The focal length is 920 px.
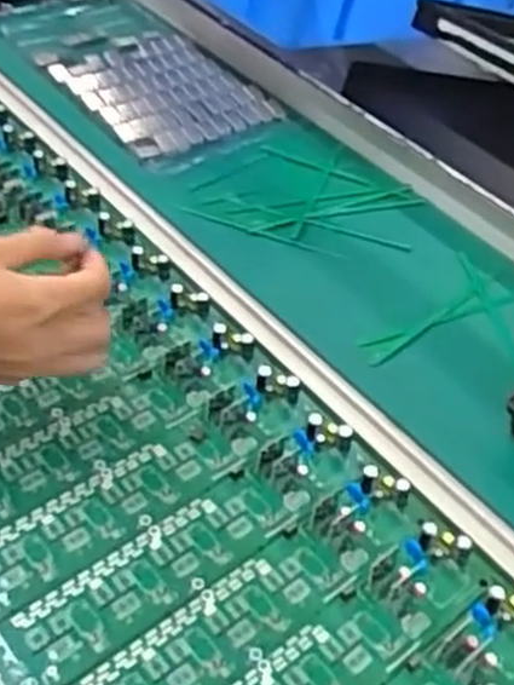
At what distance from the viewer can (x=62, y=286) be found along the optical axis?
1.726 feet

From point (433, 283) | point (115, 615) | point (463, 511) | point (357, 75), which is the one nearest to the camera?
point (115, 615)

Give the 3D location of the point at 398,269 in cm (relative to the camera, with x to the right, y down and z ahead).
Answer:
(10.7, -5.5, 68.8)

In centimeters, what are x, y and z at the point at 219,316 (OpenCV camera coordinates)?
(-2.6, -1.8, 64.0)

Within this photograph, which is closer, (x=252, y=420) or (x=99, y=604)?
(x=99, y=604)

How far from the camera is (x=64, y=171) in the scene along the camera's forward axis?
745 millimetres

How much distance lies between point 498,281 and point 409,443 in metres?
0.18

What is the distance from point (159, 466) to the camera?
0.56m

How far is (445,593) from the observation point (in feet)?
1.69

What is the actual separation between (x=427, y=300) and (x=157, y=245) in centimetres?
20.4

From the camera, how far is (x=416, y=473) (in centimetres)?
55.3

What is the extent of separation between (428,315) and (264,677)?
282mm

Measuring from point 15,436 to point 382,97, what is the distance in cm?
47.5

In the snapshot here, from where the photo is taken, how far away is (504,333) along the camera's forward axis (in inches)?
25.49

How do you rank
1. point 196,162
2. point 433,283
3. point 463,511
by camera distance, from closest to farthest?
point 463,511 < point 433,283 < point 196,162

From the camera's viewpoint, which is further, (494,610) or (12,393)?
(12,393)

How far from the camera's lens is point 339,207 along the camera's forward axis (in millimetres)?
737

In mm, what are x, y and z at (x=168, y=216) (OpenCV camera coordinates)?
(-69, -98, 716)

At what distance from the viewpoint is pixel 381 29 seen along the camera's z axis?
791mm

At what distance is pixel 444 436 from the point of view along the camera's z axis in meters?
0.58

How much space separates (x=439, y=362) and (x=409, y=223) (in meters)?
0.15

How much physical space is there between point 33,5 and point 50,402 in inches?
21.33

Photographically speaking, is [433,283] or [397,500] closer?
[397,500]
